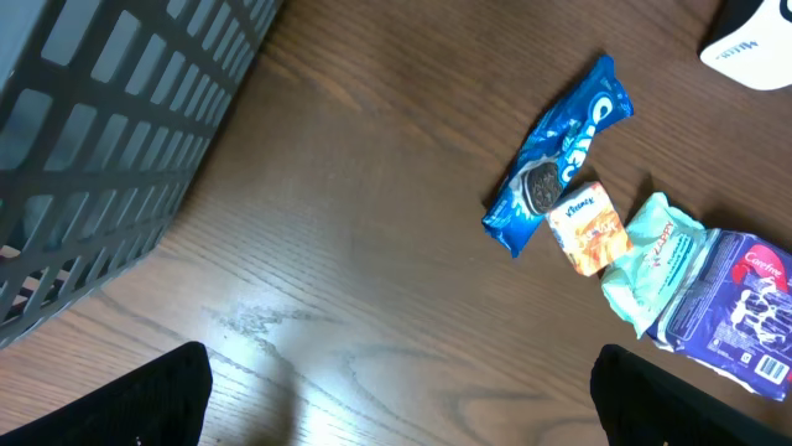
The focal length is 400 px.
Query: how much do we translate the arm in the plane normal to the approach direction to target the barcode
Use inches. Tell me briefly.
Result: The move is 13.3 inches right and 8.1 inches down.
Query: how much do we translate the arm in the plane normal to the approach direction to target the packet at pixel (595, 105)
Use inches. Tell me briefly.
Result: The move is 6.6 inches right and 0.5 inches up.
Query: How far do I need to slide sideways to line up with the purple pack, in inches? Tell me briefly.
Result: Estimate: 11.3 inches right.
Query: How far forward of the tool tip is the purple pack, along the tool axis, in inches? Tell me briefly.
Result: About 8.1 inches, forward only.
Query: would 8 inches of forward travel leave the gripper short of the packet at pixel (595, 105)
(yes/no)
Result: Yes.
